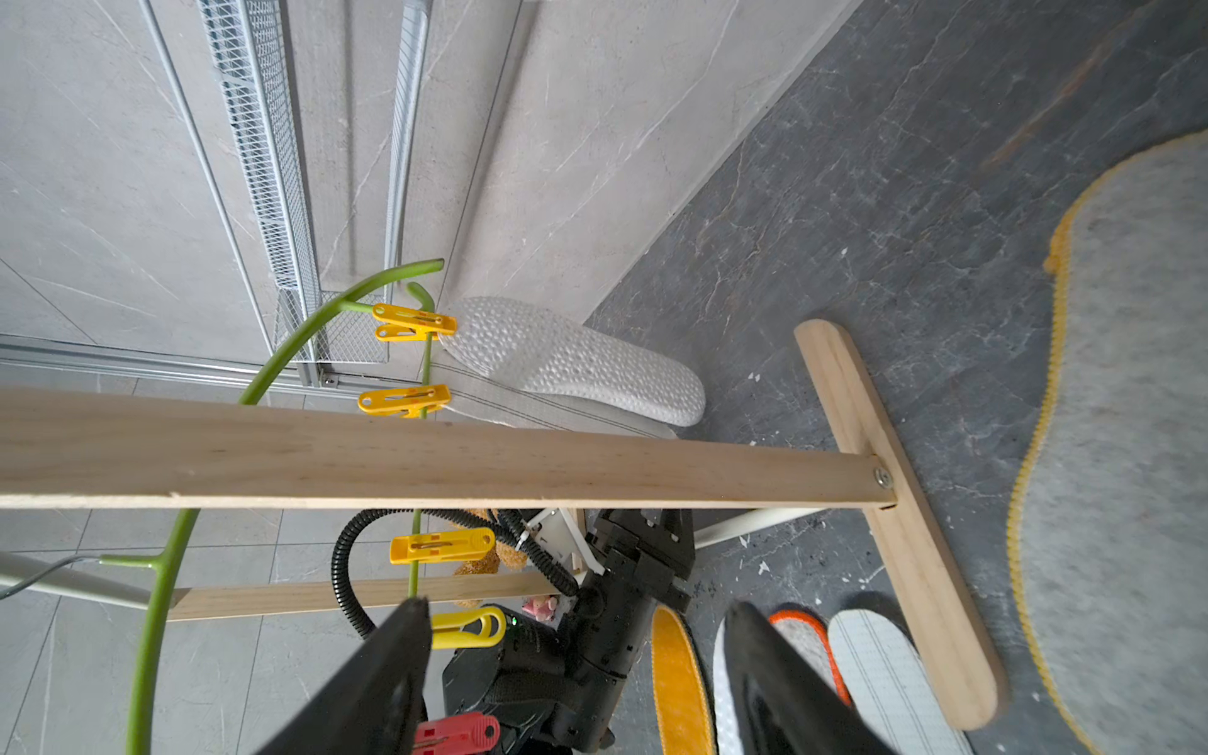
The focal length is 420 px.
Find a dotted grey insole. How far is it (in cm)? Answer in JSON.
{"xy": [576, 367], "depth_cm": 30.7}
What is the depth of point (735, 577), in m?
0.355
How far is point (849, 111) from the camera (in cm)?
30.7
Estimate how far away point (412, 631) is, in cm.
8.5
